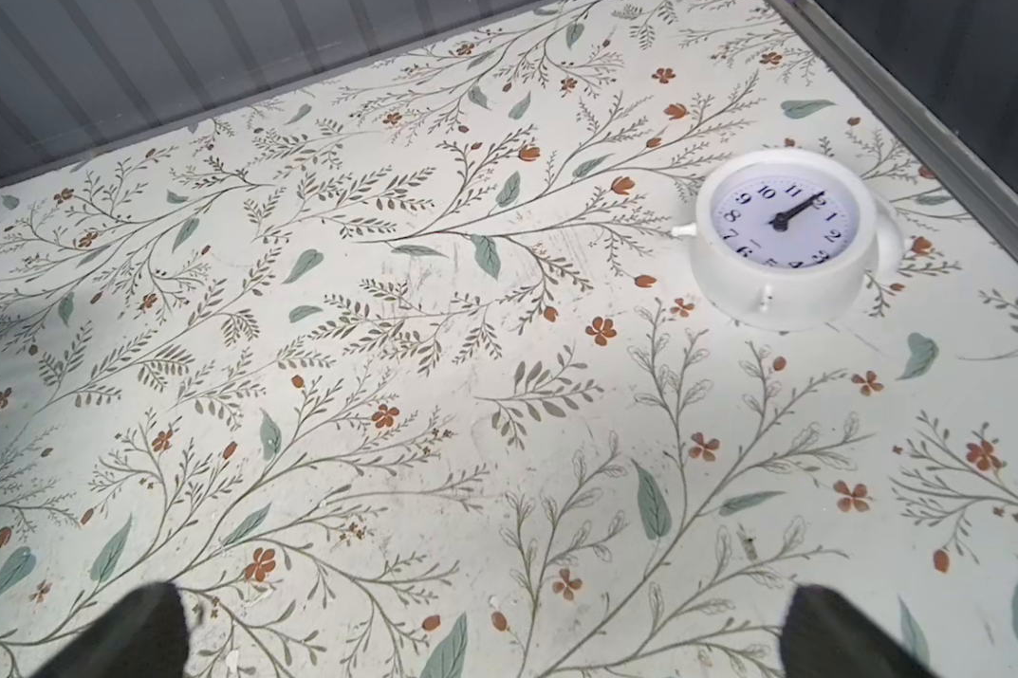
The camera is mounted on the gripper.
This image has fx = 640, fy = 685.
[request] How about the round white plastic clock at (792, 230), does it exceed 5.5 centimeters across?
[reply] Yes
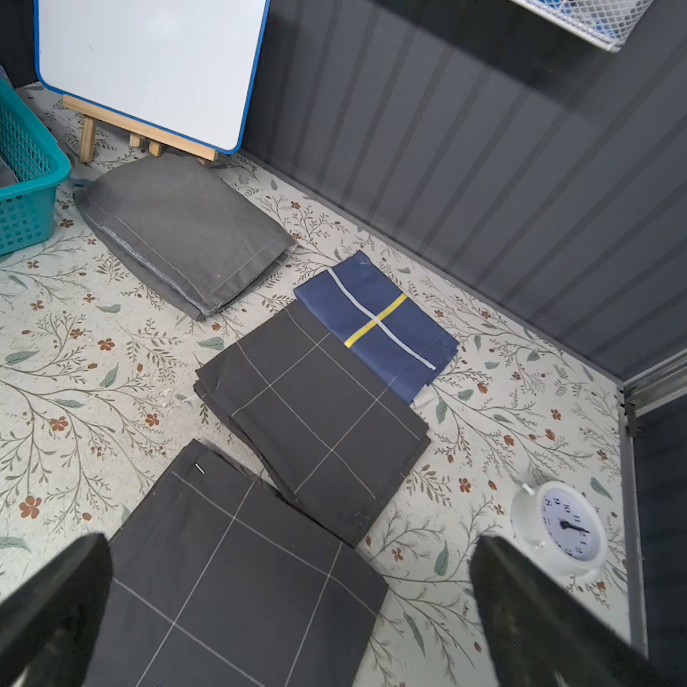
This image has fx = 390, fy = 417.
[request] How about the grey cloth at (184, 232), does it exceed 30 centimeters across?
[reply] No
